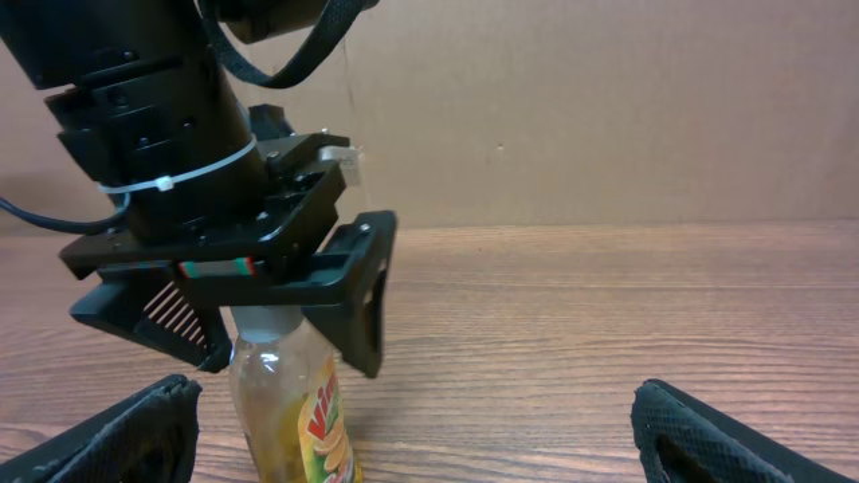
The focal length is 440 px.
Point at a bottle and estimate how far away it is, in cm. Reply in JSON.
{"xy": [285, 388], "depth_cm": 20.2}
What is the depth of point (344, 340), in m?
0.170
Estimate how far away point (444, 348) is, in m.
0.398
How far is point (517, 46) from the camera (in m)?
0.530
